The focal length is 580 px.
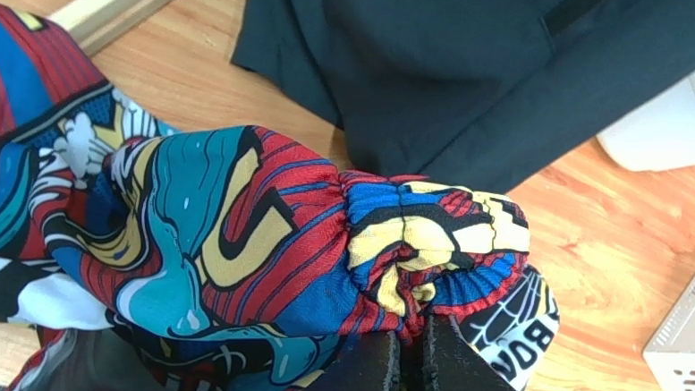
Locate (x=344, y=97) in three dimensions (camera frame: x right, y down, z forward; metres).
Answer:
(-0.001, -0.067, 0.409)

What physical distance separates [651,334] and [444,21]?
1.381ft

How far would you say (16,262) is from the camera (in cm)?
30.3

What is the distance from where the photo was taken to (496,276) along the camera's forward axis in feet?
0.41

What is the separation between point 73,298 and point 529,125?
0.758 ft

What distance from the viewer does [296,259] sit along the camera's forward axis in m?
0.12

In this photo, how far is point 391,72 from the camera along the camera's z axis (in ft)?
1.19

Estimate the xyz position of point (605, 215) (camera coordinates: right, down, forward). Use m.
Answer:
(0.258, 0.019, 0.555)

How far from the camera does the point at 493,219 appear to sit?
125mm

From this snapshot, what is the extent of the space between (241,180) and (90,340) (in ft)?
0.63

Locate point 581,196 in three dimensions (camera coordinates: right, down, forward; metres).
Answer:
(0.229, 0.001, 0.546)

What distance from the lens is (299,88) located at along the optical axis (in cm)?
43.0

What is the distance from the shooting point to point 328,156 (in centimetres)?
43.9

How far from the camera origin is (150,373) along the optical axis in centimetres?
28.6

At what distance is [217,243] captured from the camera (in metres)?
0.15

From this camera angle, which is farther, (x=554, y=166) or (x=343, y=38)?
(x=554, y=166)

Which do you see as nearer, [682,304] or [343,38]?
[343,38]

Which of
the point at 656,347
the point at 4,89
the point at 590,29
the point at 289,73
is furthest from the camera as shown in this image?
the point at 656,347

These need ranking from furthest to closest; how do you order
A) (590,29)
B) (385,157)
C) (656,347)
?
(656,347), (385,157), (590,29)

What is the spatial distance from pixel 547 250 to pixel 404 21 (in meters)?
0.28

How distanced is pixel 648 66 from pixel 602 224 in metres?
0.37

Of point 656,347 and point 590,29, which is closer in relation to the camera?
point 590,29

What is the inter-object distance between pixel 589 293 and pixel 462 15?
1.105ft
